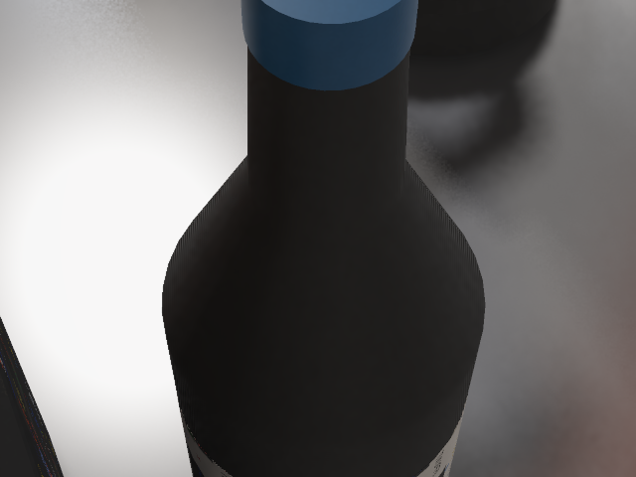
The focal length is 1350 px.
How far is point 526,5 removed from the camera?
577 mm

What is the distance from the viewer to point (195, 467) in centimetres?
36.2

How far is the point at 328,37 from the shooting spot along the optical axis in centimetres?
21.4

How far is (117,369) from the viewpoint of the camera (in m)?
0.51

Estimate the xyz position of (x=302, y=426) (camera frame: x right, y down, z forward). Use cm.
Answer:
(-0.3, 4.1, 29.4)

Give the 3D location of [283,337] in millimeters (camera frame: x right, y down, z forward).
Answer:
(-7, 21, 281)

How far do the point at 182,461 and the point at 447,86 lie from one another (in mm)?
202

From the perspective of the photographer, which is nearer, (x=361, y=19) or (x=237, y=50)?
(x=361, y=19)

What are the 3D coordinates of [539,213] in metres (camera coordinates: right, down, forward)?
(0.090, -0.010, 0.550)

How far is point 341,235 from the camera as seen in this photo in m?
0.26

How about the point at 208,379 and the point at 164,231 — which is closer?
the point at 208,379

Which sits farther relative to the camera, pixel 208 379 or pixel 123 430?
pixel 123 430

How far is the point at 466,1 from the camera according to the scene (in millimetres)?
564

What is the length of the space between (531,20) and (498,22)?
2.2cm

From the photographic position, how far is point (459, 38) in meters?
0.58

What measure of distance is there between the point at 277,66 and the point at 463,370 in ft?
0.35

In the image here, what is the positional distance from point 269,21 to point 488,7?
1.195 ft

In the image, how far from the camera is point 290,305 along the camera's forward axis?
10.86 inches

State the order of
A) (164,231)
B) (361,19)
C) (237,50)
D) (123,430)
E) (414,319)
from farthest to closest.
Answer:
1. (237,50)
2. (164,231)
3. (123,430)
4. (414,319)
5. (361,19)

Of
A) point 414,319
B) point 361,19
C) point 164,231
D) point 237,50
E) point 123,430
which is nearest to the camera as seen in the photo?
point 361,19

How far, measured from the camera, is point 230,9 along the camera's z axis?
60.6 cm

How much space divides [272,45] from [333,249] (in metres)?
0.06

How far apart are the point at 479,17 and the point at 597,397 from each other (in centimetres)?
16.9
